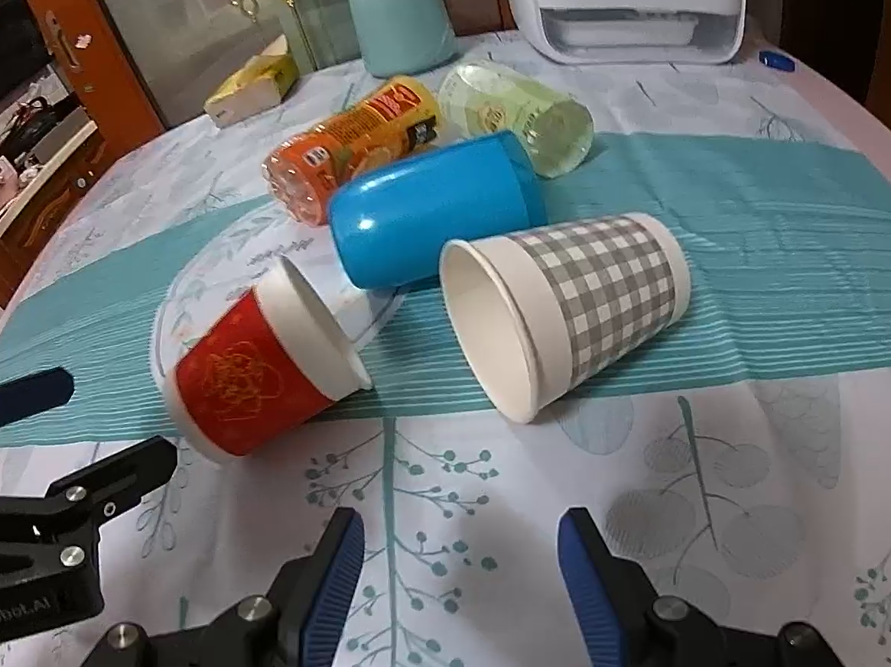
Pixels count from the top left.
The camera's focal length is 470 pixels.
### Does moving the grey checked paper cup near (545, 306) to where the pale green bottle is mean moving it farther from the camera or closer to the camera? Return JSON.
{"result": "farther"}

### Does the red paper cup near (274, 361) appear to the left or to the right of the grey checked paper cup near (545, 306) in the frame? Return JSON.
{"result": "left"}

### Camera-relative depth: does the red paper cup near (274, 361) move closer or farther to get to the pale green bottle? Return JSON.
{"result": "farther"}

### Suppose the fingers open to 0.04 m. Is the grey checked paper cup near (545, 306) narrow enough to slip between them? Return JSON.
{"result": false}

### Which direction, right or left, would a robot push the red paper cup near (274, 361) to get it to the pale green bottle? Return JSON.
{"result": "right"}

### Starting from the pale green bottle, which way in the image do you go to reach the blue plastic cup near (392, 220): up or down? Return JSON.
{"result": "down"}

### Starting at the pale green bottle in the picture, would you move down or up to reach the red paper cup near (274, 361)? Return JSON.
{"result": "down"}

